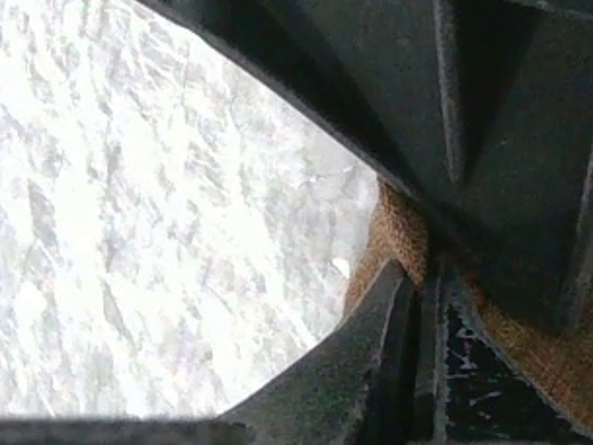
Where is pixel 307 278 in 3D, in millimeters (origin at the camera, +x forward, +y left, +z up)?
(218, -4, -14)

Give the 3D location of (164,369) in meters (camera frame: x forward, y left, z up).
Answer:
(0.263, 0.037, -0.043)

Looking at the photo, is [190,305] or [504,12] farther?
[190,305]

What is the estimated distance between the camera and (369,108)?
0.416 feet

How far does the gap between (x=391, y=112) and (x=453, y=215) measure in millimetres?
22

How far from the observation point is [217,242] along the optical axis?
238mm

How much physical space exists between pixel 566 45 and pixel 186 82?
150 millimetres

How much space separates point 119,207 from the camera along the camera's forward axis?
0.263 m

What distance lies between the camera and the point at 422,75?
0.117m

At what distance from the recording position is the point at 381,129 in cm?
12.9

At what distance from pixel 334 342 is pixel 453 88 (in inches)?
1.41

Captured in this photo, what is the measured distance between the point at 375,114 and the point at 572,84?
0.033 m

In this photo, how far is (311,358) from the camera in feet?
0.330

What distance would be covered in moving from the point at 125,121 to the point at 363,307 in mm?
153

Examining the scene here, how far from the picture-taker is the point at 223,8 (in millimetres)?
118

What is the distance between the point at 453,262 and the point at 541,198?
24 millimetres

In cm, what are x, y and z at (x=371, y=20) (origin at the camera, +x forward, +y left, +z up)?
(11.4, -1.0, 2.8)

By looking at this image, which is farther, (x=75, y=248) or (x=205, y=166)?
(x=75, y=248)

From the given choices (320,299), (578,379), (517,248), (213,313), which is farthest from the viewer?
(213,313)

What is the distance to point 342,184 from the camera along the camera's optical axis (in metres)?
0.205

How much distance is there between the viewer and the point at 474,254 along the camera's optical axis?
0.461ft

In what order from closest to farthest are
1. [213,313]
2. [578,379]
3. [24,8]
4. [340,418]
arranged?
[340,418] → [578,379] → [213,313] → [24,8]

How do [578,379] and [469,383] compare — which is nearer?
[469,383]
